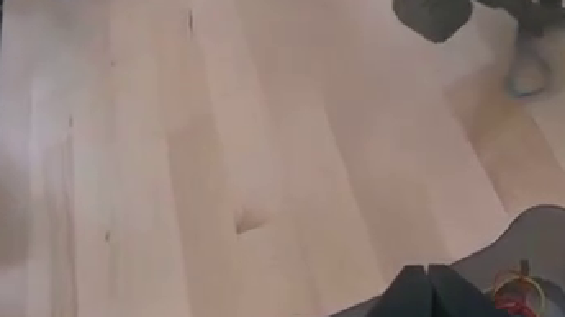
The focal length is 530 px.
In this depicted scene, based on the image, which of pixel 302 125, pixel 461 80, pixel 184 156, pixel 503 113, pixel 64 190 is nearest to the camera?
pixel 503 113

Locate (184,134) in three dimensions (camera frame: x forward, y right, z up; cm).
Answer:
(48.4, -8.3, 1.9)

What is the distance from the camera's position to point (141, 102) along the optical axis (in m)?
0.525

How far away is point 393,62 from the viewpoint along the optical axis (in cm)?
43.9

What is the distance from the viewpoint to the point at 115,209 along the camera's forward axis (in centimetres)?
46.8

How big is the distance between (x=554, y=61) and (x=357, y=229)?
196 millimetres

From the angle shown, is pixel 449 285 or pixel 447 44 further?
pixel 447 44

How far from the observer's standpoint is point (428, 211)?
0.359 metres

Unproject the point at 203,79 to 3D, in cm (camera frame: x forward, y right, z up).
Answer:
(51.1, -6.9, 7.1)

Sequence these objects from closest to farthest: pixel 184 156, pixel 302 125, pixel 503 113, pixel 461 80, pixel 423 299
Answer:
pixel 423 299
pixel 503 113
pixel 461 80
pixel 302 125
pixel 184 156

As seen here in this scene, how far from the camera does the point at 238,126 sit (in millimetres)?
465

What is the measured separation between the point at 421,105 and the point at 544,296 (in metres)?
0.173

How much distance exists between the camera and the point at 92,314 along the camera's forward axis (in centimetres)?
42.2

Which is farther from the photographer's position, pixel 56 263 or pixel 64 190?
pixel 64 190

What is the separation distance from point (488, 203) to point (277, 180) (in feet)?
0.532

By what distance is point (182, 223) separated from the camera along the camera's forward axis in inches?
17.10

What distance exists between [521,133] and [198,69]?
29.9cm

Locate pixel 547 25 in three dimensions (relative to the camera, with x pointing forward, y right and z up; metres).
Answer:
(0.401, 0.207, 0.105)

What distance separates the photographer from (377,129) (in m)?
0.410

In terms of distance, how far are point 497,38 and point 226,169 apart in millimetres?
241

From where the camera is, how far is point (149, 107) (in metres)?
0.519

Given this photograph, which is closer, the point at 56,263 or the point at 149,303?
the point at 149,303

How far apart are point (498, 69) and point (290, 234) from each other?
203 mm
